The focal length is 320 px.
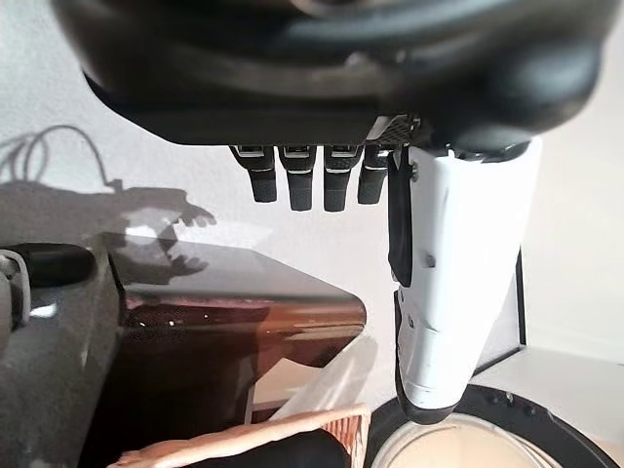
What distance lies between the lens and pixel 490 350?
1048 millimetres

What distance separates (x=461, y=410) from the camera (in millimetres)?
411

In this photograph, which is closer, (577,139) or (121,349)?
(121,349)

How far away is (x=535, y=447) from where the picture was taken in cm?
34.9

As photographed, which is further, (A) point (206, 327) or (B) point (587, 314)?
(B) point (587, 314)

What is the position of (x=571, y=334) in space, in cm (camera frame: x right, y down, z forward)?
(87.3, 36.9, 109.4)

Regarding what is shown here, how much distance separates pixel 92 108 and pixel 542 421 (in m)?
0.705

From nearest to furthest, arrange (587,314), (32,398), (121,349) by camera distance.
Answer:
(121,349) < (32,398) < (587,314)

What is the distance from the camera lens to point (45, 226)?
41.4 cm

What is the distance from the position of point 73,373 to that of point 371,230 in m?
0.567

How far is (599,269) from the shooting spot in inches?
40.81

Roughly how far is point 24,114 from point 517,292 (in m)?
1.439

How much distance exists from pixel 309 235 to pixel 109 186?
338mm

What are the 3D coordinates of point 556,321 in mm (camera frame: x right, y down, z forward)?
(847, 333, 1133)

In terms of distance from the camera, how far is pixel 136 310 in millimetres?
218

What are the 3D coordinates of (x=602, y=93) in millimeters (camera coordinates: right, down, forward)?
(925, -446, 1032)

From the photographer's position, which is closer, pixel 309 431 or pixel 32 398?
pixel 309 431

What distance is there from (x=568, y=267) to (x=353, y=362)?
920 mm

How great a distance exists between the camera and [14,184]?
0.396 meters

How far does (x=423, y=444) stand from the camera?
35.7cm

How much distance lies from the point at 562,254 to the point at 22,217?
1437 millimetres

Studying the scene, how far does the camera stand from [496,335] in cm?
107.6

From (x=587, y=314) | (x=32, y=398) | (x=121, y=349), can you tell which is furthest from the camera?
(x=587, y=314)
